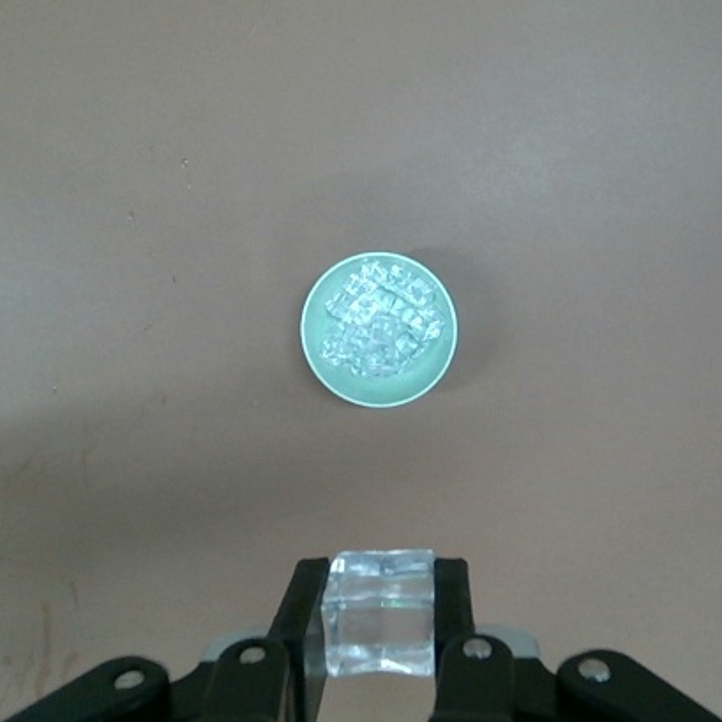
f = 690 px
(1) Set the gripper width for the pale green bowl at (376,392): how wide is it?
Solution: 134 millimetres
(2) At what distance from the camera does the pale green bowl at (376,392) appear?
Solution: 612 millimetres
